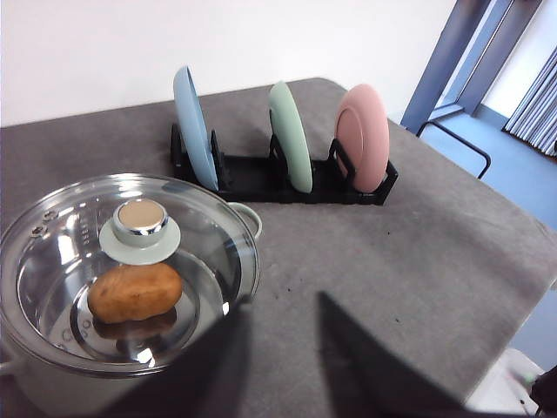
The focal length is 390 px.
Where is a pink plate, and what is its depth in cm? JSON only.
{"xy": [362, 128], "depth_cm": 67.6}
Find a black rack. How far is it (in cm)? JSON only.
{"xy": [248, 178], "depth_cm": 74.5}
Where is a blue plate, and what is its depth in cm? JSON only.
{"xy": [188, 108], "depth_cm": 55.9}
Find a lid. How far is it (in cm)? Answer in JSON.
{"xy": [53, 257], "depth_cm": 40.6}
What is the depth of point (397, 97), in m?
1.696
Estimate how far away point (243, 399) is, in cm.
45.5
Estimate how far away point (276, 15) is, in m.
0.960
